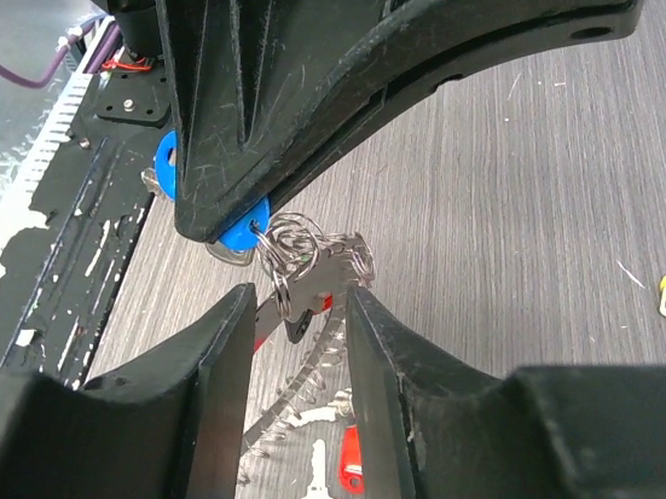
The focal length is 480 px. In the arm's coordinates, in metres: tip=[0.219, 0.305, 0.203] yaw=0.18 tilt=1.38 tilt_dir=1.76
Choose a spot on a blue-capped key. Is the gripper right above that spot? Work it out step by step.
Blue-capped key: pixel (243, 231)
Going straight down, the gripper lands at: (300, 306)
Offset right in the picture ≈ -0.015 m
Offset up in the picture ≈ 0.010 m
Picture right, in the arm's axes = (cos(yaw), sin(yaw)) = (cos(0.18), sin(0.18)) = (0.984, 0.179)
Picture up, in the arm's axes = (-sin(yaw), cos(yaw)) = (-0.179, 0.984)
Move = offset right · picture right + offset up · picture up = -0.015 · (0.984, 0.179) + 0.010 · (-0.179, 0.984) = (-0.017, 0.007) m
New position = tip + move = (0.219, 0.305) + (-0.017, 0.007) = (0.202, 0.312) m
Length of the move = √((-0.017)² + 0.007²) = 0.018 m
Lined up (within 0.02 m)? 0.018 < 0.02, so yes
